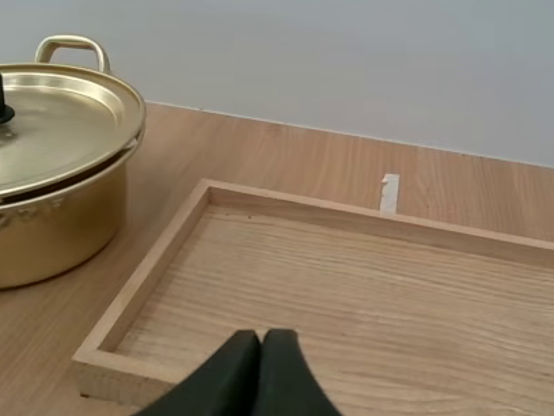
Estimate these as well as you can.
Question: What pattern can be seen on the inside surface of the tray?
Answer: It has a pattern of fine wood grain lines.

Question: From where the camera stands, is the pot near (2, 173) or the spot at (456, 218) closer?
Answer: pot near (2, 173)

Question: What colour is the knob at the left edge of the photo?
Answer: The knob is black.

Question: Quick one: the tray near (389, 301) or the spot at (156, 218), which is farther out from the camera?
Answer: spot at (156, 218)

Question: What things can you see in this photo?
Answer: There is a gold pot with a lid, a wooden tray, a small whitish strip on a wooden tabletop, a pale wall and dark gripper tips.

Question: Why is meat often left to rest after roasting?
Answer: Resting helps the meat keep more of its juices when it is cut.

